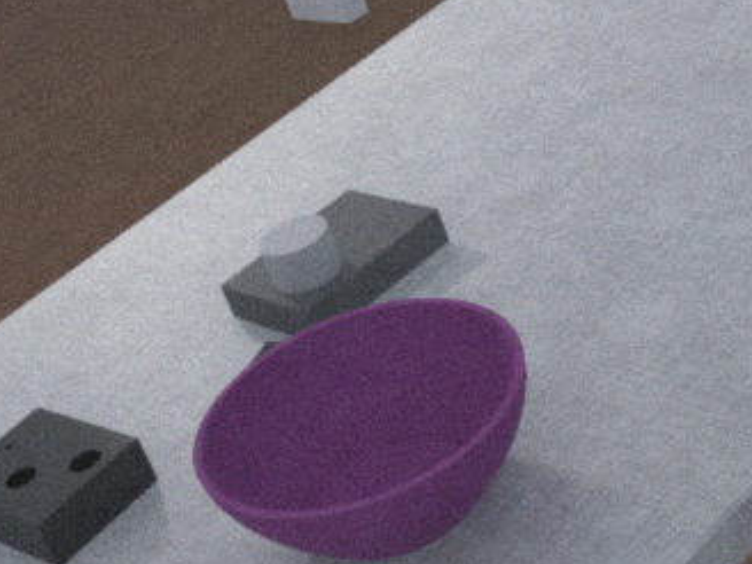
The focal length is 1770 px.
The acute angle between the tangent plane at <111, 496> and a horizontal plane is 90°.
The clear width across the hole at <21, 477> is 2 centimetres.
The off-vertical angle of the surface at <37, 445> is 90°.
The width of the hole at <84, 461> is 2 centimetres.
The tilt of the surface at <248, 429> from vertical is 27°.
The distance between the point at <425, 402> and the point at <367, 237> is 19 centimetres.
